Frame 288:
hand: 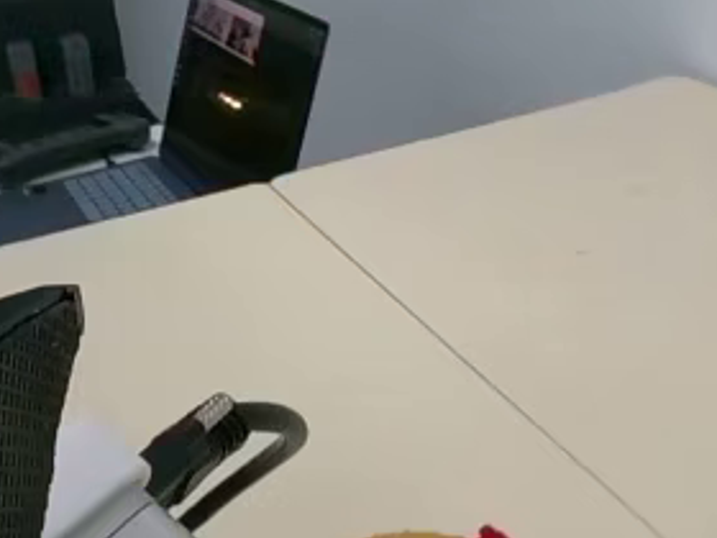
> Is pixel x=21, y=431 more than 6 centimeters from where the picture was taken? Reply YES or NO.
YES
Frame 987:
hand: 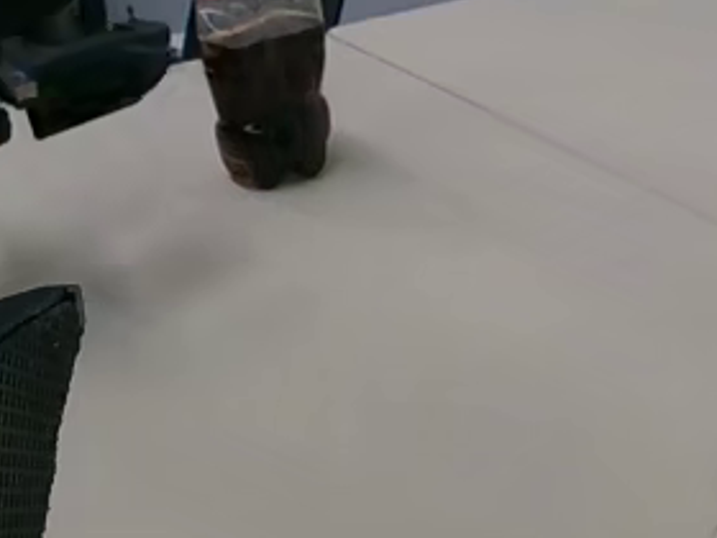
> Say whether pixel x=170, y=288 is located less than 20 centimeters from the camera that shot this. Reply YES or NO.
NO
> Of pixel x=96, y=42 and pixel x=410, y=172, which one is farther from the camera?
pixel x=410, y=172
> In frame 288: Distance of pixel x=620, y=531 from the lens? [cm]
40.5 centimeters
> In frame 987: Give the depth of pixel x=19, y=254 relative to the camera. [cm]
46.3 centimeters
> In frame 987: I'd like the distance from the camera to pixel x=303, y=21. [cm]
49.2 centimeters
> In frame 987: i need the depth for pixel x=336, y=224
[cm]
48.2 centimeters
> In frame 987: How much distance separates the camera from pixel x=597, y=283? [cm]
42.4 centimeters
